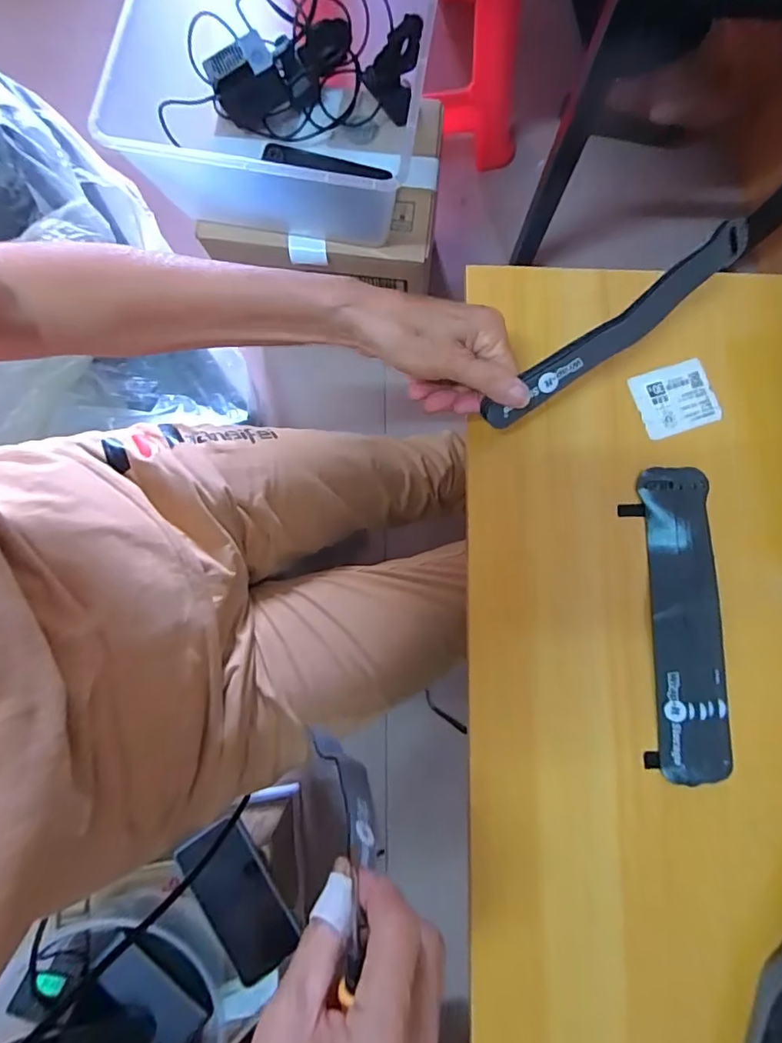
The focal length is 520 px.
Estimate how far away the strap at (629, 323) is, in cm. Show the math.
Opposite edges: (490, 425), (748, 232)
Real span ≈ 19.8 cm
Span in pixels = √((748 − 490)² + (425 − 232)²) = 322 px
Distance from the camera = focal length × real span ÷ span in pixels = 520 × 19.8 ÷ 322 = 32.0 cm
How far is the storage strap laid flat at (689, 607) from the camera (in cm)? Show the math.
Opposite edges: (671, 468), (698, 786)
Real span ≈ 21.4 cm
Span in pixels = √((698 − 671)² + (786 − 468)²) = 319 px
Distance from the camera = focal length × real span ÷ span in pixels = 520 × 21.4 ÷ 319 = 34.9 cm
